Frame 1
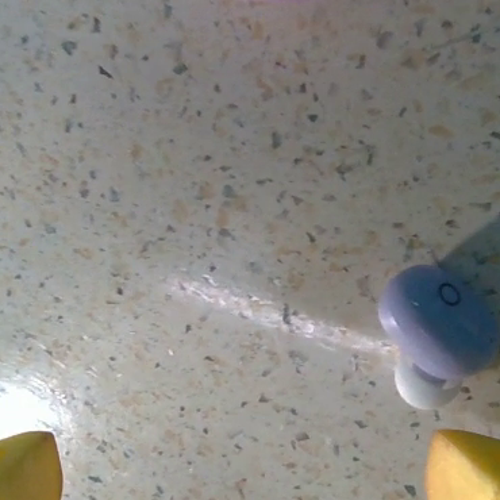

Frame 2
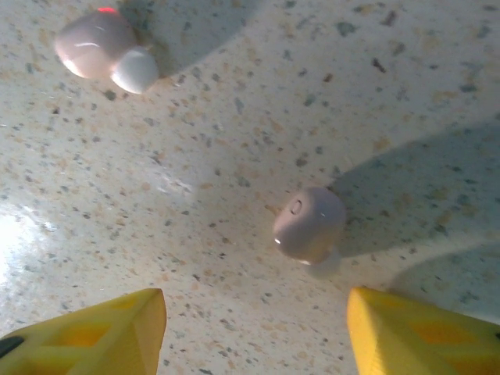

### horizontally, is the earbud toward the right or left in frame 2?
left

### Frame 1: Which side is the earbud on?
right

